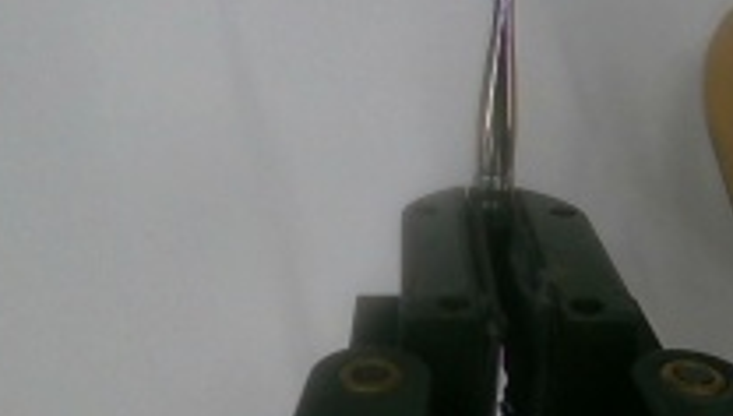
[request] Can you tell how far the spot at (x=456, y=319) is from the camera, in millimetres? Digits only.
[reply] 79
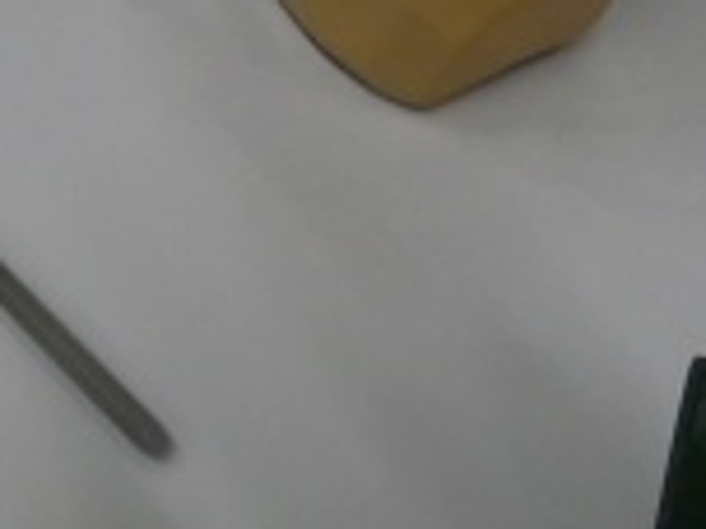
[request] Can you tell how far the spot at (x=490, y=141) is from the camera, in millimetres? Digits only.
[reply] 220
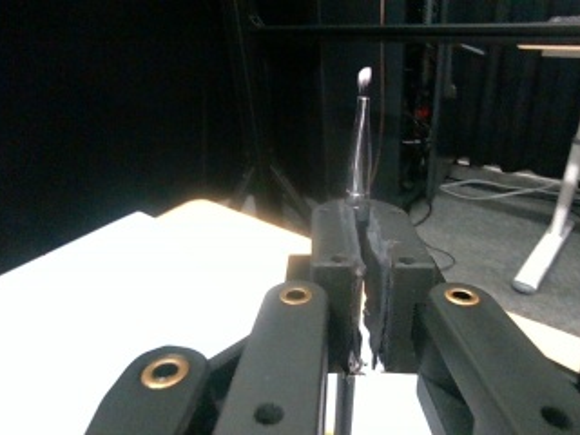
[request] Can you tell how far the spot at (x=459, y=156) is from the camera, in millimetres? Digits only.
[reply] 2138
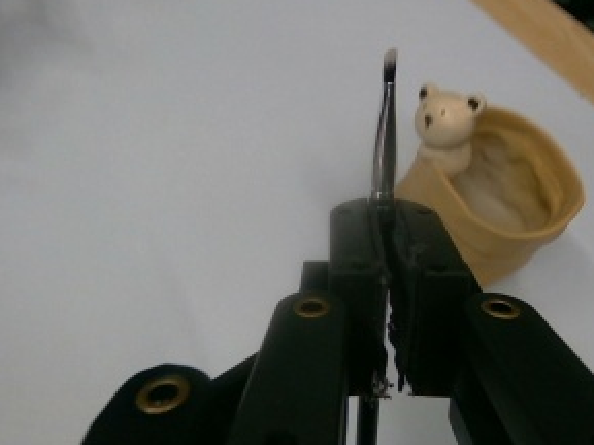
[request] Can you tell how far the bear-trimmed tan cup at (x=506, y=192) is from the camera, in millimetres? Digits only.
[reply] 251
